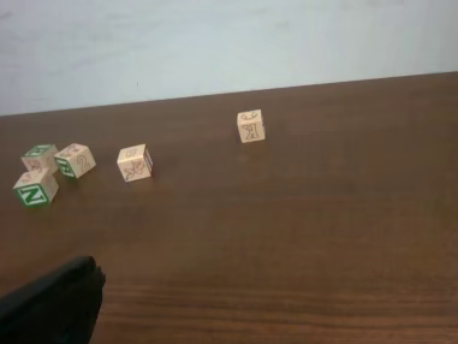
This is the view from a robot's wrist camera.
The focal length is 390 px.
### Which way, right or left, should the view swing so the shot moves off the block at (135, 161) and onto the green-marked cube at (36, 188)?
Left.

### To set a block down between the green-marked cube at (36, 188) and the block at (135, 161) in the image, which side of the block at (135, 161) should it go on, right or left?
Left.

